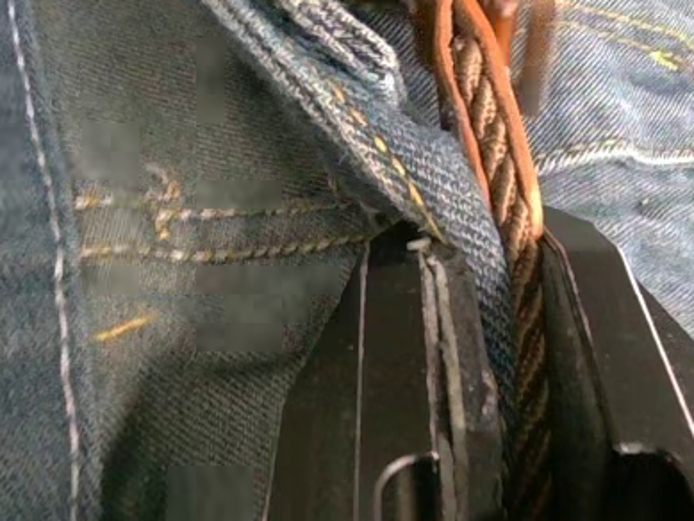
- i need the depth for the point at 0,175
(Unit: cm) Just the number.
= 9.6
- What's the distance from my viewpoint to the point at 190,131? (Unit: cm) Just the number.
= 10.3
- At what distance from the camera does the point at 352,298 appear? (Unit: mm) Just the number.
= 71
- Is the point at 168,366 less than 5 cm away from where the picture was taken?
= No.
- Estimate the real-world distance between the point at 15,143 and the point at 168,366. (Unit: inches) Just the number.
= 1.5
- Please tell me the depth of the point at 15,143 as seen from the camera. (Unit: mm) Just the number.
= 99
